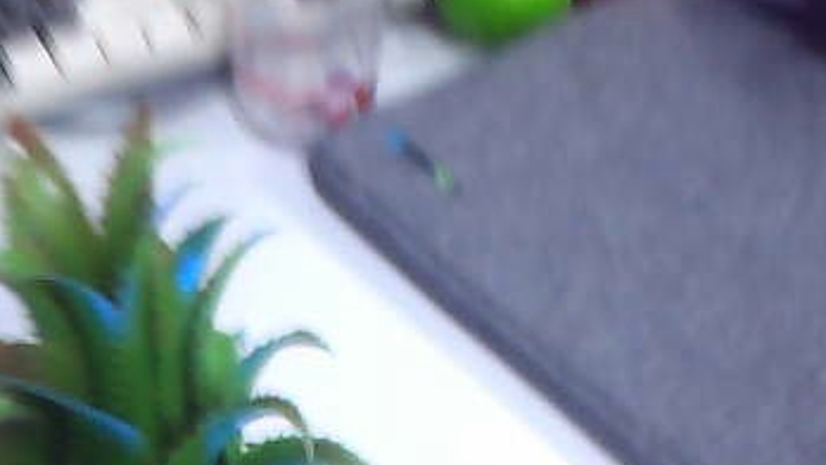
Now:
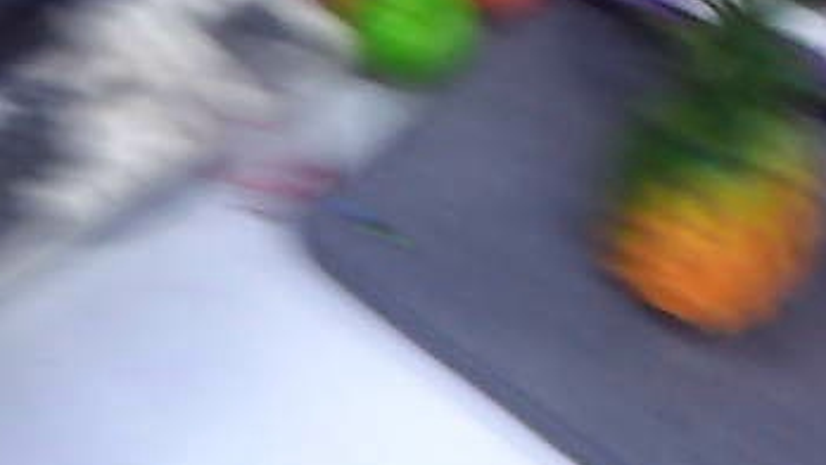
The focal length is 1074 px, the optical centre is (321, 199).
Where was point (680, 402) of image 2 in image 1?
[823, 439]
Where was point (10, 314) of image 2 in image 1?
out of view
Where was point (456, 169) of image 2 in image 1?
[528, 118]
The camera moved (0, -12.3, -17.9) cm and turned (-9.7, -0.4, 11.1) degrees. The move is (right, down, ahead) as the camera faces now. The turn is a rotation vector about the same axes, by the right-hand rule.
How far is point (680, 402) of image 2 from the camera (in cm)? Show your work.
Match in image 1: (823, 439)
Lens distortion: small
With the camera's turn undone = (823, 439) rotated by (9.7, 0.4, -11.1) degrees = (843, 155)
Disparity in y = 155 - 402 = -247 px
Pixels from centre = 155 - 199 = -44 px
Depth = (focal length · move down - pixels from centre · move ahead) / disparity = (1074 · (-12.3) - (-44) · (-17.9)) / (-247) = (-13210.2 - 787.6) / (-247) = -13997.8 / (-247) = 56.7 cm
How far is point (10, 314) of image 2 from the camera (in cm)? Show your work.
Match in image 1: out of view, so can't triangulate
Depth ≈ 66.8 cm
